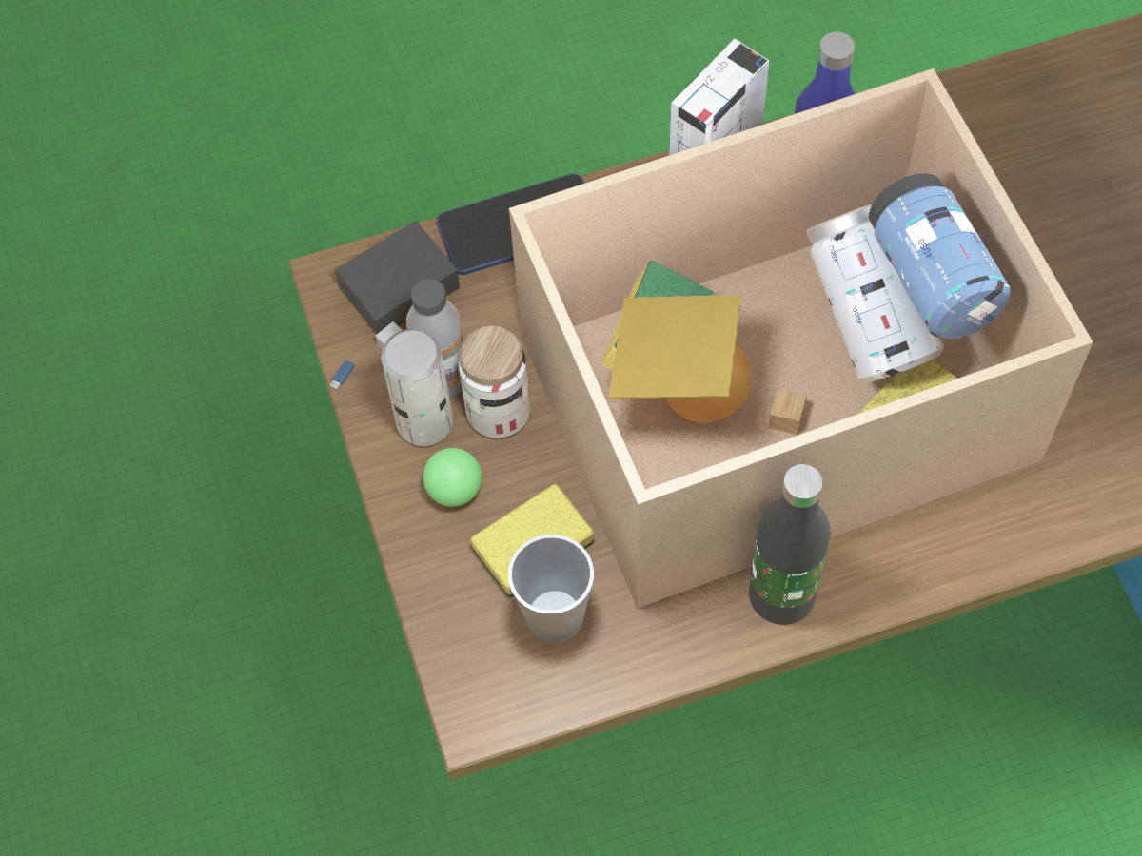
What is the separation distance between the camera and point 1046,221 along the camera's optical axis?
1900 millimetres

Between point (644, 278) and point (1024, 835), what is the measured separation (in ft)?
3.716

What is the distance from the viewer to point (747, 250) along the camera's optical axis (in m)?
1.853

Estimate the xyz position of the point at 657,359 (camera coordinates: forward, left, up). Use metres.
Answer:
(1.667, -0.074, 0.059)

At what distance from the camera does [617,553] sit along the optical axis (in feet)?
5.670

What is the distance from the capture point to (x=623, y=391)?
5.437 ft

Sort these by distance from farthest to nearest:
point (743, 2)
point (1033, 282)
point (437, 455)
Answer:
point (743, 2) → point (437, 455) → point (1033, 282)

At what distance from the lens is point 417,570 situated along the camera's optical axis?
1.747 m

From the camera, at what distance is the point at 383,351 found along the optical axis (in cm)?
170.1

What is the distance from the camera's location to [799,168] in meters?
1.760

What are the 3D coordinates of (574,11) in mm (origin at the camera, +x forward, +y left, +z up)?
(3122, -5, 671)

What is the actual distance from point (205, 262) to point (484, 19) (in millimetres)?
613

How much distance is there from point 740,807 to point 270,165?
123.0 centimetres

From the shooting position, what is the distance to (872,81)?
119.84 inches

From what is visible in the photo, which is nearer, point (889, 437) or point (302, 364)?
point (889, 437)

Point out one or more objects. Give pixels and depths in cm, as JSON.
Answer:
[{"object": "box", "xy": [394, 276], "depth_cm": 184.9}, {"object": "plug", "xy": [342, 374], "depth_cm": 183.6}]

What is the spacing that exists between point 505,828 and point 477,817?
0.133ft

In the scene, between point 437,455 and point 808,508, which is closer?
point 808,508
